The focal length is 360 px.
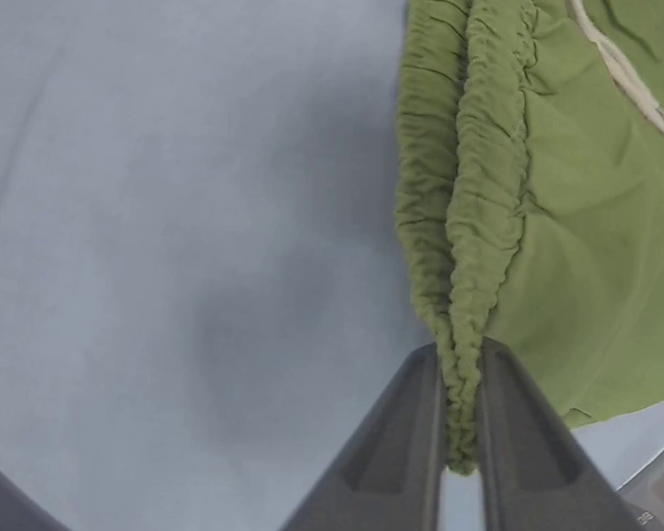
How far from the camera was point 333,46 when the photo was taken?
0.106 metres

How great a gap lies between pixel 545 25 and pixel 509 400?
131 millimetres

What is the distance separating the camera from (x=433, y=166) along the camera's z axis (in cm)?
10.3

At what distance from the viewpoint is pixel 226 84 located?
0.321 ft

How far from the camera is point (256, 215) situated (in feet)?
0.354

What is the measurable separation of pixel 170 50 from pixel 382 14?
73 mm

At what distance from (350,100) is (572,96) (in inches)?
3.52

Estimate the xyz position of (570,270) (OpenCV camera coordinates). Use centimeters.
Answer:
(8.1, 0.5, 10.9)

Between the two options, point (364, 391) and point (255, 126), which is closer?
point (255, 126)

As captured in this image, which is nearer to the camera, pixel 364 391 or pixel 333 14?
pixel 333 14

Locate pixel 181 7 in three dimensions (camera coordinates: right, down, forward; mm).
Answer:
(-49, -69, 88)

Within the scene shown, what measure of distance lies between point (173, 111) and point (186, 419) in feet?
0.281

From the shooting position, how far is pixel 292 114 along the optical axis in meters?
0.106

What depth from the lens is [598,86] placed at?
4.35 inches

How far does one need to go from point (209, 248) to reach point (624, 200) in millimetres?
160

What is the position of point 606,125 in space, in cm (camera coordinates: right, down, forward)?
(11.4, -5.6, 11.4)

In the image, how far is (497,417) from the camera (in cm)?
6.8

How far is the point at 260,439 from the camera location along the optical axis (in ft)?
0.386

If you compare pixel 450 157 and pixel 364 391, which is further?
pixel 364 391

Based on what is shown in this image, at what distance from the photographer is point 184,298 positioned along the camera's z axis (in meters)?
0.104

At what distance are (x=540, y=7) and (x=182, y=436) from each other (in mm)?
195
